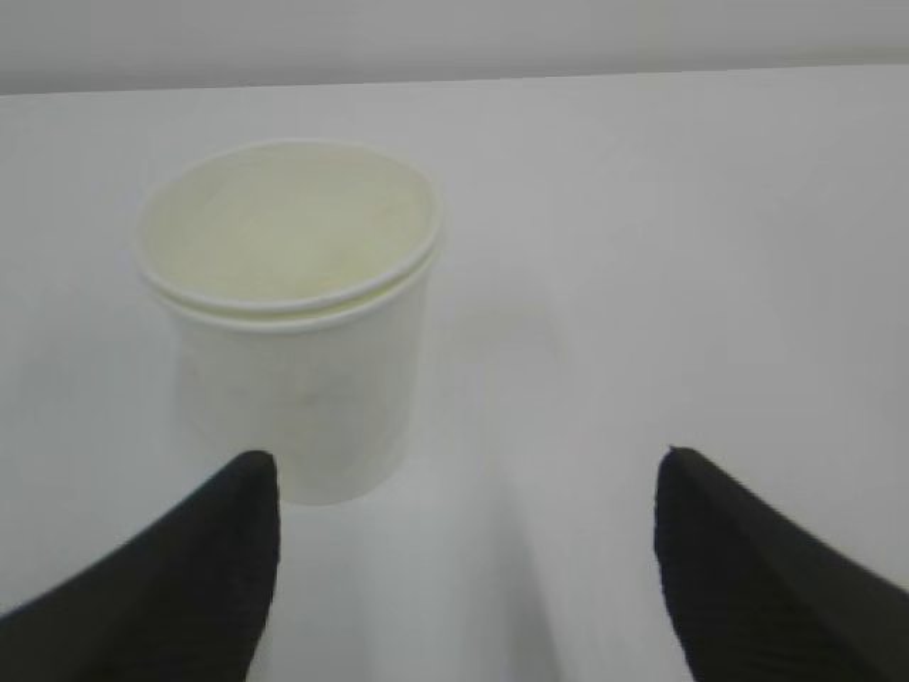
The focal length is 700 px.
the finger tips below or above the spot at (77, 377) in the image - below
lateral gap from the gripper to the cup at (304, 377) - 39 millimeters left
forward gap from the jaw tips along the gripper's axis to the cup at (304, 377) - 54 millimeters
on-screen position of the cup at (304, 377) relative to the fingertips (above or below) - above
